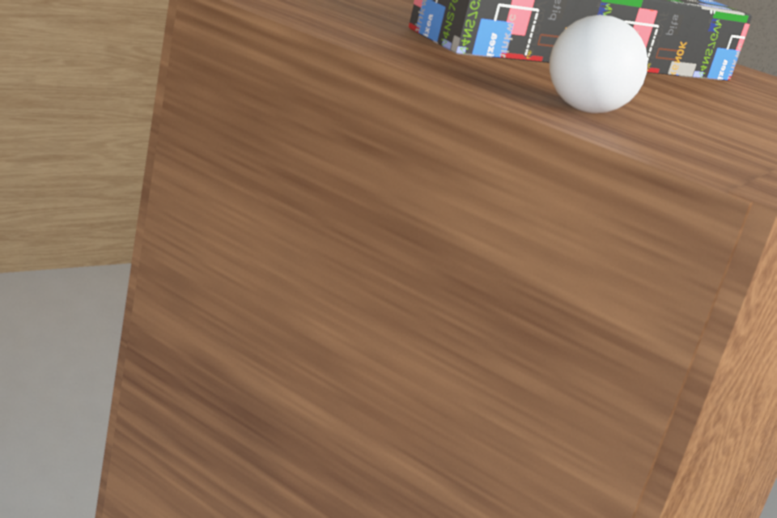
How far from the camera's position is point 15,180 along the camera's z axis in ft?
10.23

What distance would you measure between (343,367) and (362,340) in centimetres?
1.8

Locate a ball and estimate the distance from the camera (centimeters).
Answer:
(598, 64), 41.3 centimeters

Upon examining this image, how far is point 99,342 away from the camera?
297.8cm

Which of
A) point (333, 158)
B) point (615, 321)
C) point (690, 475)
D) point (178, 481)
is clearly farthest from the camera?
point (178, 481)

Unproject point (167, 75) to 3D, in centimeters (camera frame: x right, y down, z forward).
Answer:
(-10.5, -8.7, 50.8)

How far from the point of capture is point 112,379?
9.258 ft

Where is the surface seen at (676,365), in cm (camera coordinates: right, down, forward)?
(10.4, 3.9, 39.0)

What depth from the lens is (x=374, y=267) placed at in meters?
0.46

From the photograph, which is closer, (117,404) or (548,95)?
(548,95)

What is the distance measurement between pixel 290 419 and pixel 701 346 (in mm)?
203

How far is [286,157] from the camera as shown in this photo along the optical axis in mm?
476

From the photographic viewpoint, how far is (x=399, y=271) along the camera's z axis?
0.45m

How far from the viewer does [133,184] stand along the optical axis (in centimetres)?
335.7

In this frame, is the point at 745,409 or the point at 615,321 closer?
the point at 615,321

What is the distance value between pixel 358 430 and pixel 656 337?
152mm

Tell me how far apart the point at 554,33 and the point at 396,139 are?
0.12 metres

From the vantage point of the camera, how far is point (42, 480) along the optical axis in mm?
2380
